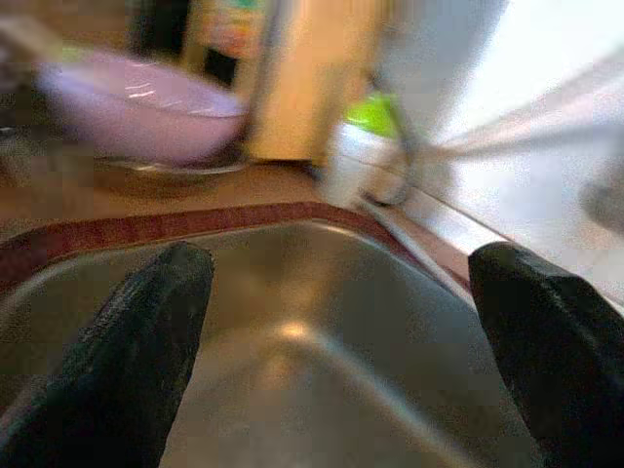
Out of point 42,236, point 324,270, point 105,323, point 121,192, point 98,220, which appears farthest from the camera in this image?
point 324,270

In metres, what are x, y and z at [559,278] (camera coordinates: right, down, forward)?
(0.046, 0.009, 0.073)

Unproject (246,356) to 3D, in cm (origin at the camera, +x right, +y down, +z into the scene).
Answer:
(-6.3, 12.3, 37.8)

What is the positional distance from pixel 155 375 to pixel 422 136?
416 millimetres

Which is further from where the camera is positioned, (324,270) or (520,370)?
(324,270)

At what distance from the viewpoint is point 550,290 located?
71 mm

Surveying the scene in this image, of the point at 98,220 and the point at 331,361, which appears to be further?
the point at 331,361

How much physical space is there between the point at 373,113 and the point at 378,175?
100 millimetres

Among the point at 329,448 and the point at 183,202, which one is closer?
the point at 183,202

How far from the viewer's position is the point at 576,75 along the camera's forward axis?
34.5 centimetres

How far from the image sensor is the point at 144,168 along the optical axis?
0.856 feet

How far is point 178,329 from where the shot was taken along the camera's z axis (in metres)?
0.076

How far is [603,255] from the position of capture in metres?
0.348

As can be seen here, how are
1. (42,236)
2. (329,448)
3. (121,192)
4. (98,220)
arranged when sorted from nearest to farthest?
(42,236) → (98,220) → (121,192) → (329,448)

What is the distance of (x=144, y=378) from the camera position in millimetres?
64

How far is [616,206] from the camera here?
0.928 ft

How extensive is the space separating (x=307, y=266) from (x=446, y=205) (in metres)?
0.168

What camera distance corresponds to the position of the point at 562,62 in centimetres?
35.1

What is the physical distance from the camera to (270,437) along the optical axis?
33.2 centimetres

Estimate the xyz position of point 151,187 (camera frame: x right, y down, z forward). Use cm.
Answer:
(-11.0, -2.9, 27.1)

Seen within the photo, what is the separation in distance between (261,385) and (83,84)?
0.286 metres

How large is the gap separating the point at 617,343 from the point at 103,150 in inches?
11.46

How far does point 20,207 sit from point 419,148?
367mm
